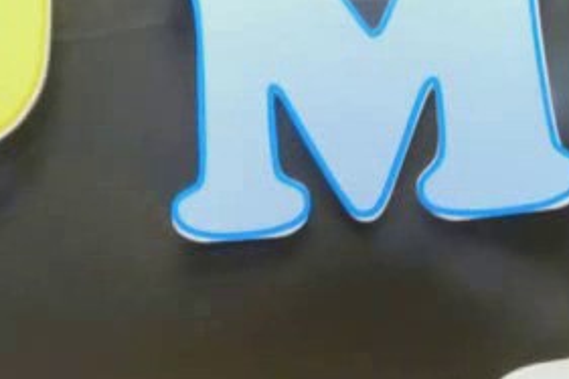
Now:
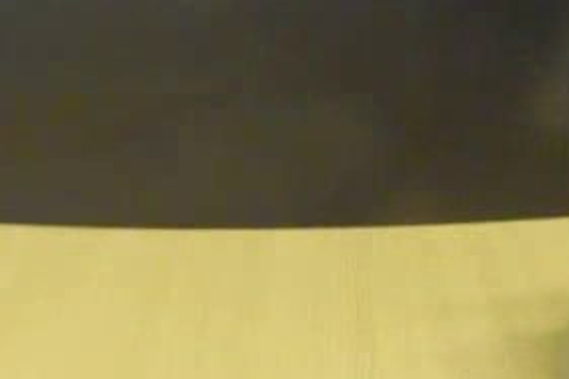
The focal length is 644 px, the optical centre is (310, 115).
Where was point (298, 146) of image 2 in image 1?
out of view
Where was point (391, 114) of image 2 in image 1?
out of view
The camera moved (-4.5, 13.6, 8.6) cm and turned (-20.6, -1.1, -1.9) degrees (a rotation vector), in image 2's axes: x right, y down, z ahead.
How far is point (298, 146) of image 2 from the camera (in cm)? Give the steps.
Same point in image 1: out of view, so can't triangulate
Depth by eye ~ 67.7 cm
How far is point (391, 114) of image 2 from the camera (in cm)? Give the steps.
Same point in image 1: out of view, so can't triangulate
Depth by eye ~ 65.9 cm
